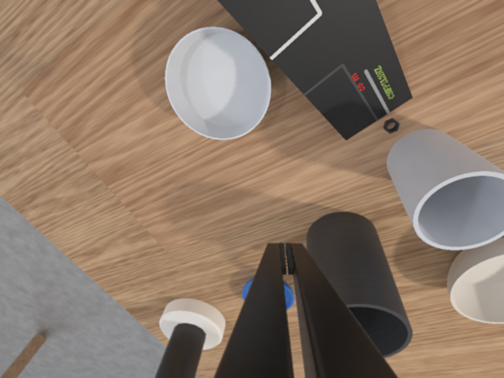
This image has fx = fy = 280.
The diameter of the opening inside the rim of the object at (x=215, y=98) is 7.5 centimeters.
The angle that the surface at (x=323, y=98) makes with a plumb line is 57 deg.
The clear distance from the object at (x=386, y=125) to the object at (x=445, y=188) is 0.9 centimeters.
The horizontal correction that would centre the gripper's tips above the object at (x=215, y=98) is 7.3 centimeters.
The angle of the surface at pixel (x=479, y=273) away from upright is 90 deg.
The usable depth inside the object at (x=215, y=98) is 1.9 centimeters.
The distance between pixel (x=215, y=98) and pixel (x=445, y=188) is 19.5 centimeters.
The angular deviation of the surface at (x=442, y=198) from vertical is 3 deg.
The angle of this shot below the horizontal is 57 deg.
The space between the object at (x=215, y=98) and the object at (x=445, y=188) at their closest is 10.5 centimeters.
